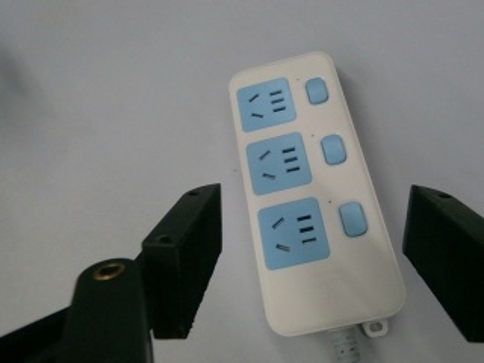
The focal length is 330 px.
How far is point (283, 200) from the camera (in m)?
0.183
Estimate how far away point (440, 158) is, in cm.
20.5
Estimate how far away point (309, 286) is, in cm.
16.5
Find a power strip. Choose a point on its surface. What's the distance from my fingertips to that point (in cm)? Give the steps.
Where the fingertips would meet: at (306, 200), depth ≈ 11.2 cm
Power strip: at (327, 263), depth ≈ 16.7 cm
Forward = object depth − fingertip depth = 16.7 − 11.2 = 5.5 cm
Right of the fingertips ≈ 1.5 cm
Down from the fingertips ≈ 3.6 cm
Total distance = √(forward² + right² + down²) = √(5.5² + 1.5² + 3.6²) = 6.7 cm
